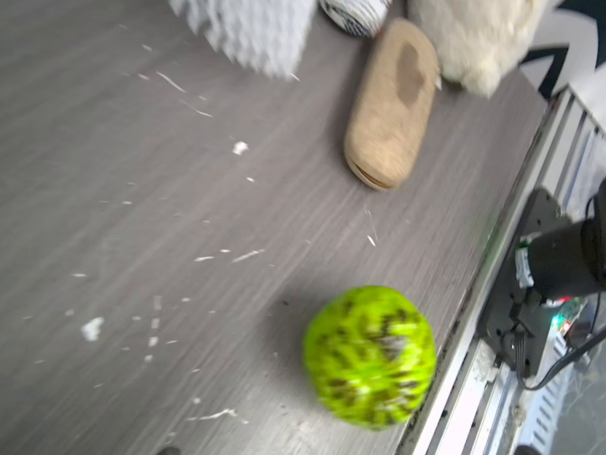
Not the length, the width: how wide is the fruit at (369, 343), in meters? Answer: 0.067 m
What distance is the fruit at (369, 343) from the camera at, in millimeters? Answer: 163 mm
